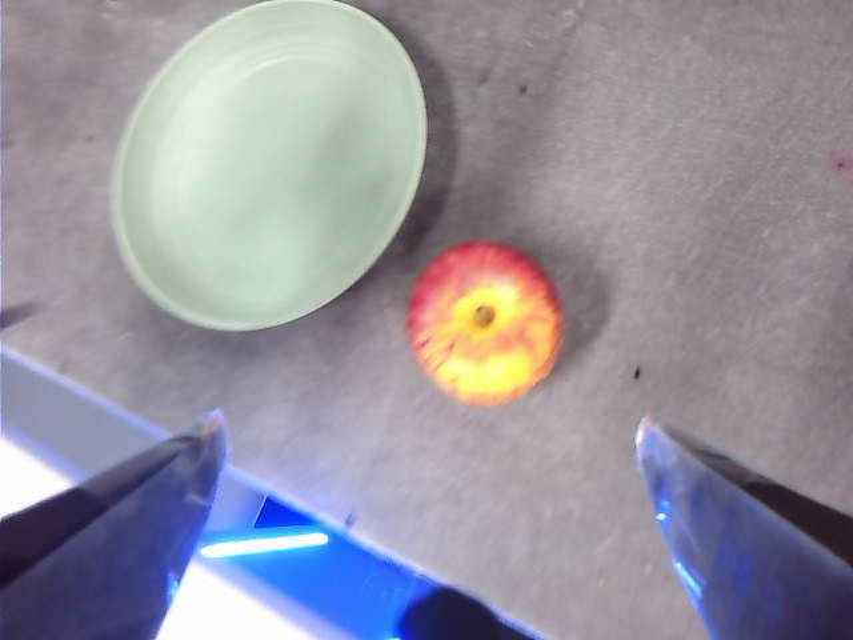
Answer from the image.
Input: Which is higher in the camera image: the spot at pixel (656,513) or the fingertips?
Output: the fingertips
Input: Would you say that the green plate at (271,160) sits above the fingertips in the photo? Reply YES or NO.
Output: YES
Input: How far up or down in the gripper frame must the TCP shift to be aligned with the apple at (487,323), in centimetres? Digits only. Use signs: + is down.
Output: 2.1
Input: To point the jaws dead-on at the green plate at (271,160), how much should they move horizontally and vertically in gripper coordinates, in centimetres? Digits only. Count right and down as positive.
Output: -10.2, -2.8
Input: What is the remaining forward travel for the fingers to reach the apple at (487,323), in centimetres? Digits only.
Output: 11.9
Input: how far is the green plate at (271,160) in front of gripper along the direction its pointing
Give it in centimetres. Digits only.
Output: 26.8
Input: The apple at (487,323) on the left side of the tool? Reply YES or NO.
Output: NO
